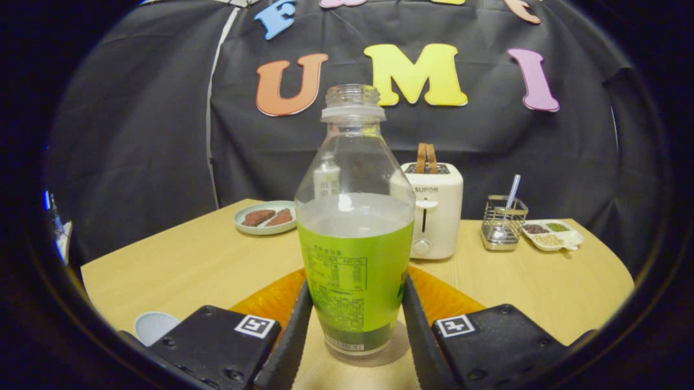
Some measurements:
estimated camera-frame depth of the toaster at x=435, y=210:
337 mm
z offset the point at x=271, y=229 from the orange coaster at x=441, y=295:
390 mm
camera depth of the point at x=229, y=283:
295 mm
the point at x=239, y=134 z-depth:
769 mm
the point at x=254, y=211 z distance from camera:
602 mm
